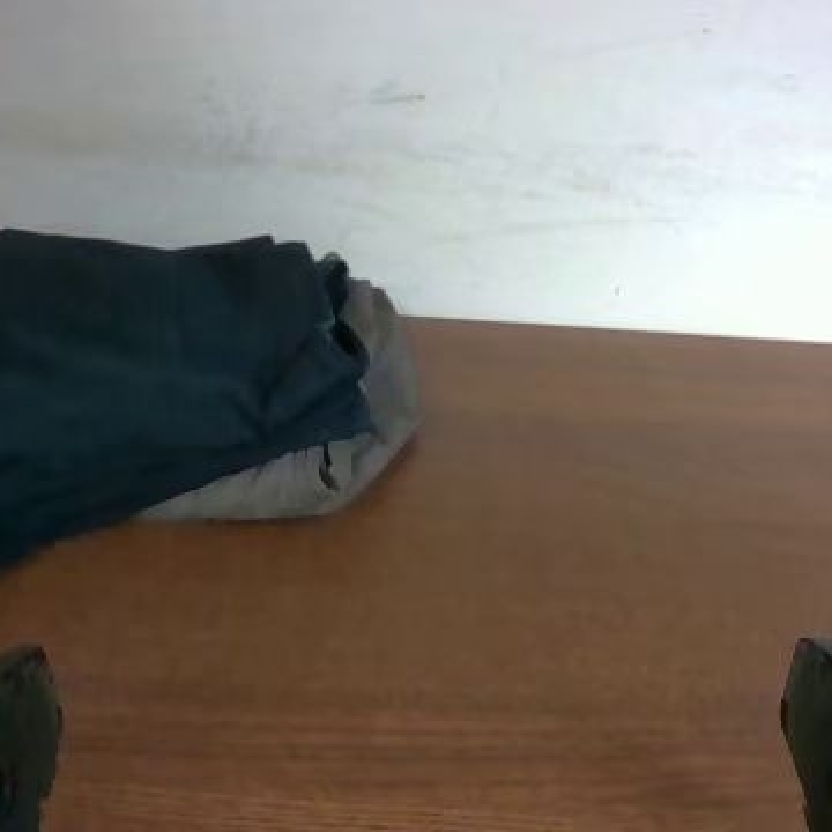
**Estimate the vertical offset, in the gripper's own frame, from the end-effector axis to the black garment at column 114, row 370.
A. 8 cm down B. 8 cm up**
A.

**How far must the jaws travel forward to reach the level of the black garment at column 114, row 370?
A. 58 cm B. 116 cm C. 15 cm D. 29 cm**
D.

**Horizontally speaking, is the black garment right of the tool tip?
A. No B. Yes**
A.

